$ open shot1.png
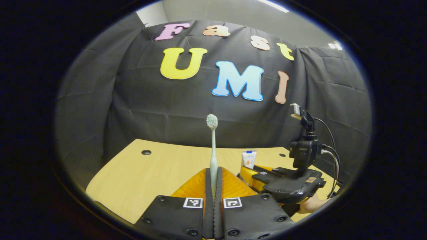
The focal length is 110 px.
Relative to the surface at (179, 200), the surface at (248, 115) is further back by 819 mm.
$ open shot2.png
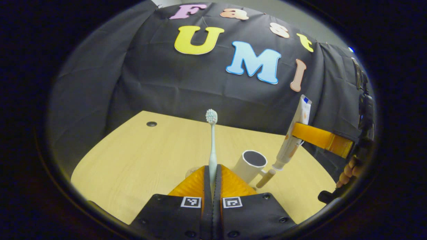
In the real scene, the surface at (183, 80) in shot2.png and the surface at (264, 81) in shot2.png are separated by 632 mm, point to point.
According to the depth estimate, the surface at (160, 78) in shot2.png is 729 mm from the camera.
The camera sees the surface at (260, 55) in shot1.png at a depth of 786 mm.
